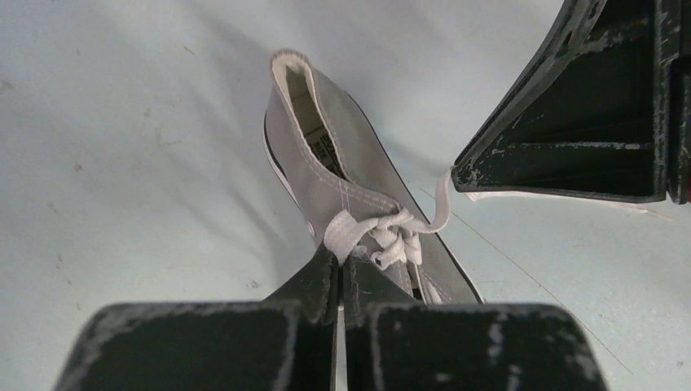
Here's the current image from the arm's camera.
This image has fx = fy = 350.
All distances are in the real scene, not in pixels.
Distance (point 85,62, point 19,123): 5.6 cm
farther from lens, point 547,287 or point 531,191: point 547,287
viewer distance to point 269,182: 23.0 cm
